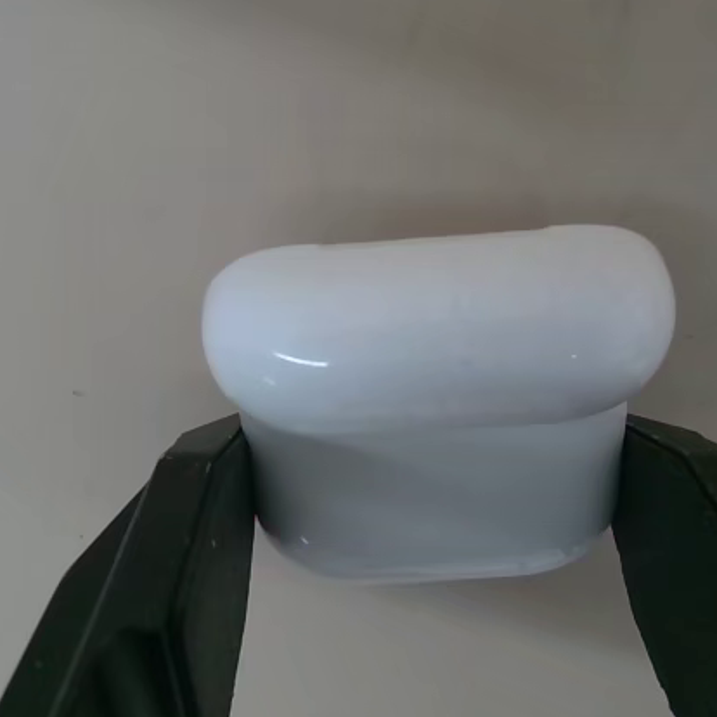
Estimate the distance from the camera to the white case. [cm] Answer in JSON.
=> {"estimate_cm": 7.5}
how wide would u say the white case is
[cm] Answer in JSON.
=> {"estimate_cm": 4.7}
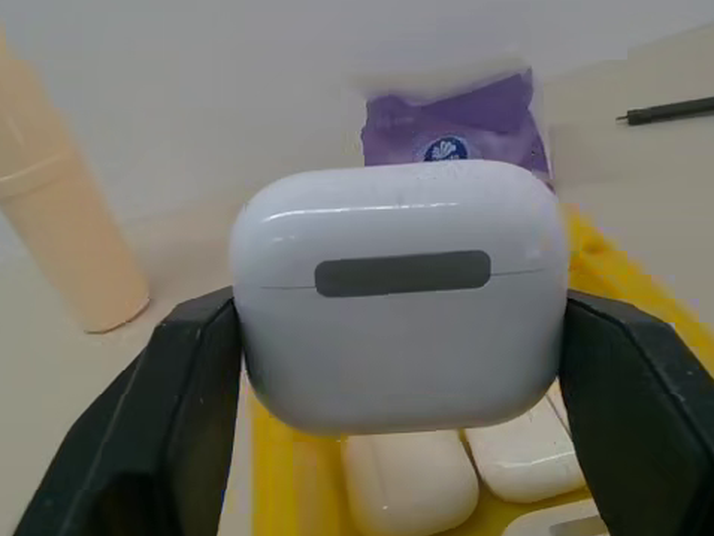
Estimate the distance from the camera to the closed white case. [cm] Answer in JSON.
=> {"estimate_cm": 8.5}
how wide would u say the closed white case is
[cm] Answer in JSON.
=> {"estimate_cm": 4.9}
